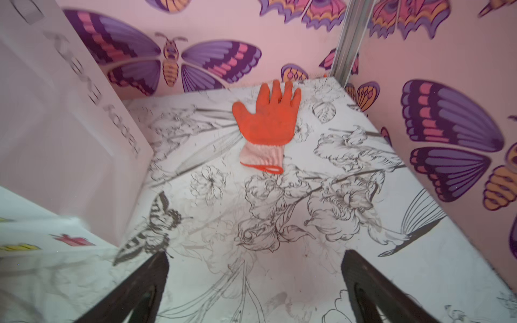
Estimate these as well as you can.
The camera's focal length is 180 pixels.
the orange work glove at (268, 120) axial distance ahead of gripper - 259 mm
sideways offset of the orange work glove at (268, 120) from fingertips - 24 mm to the right
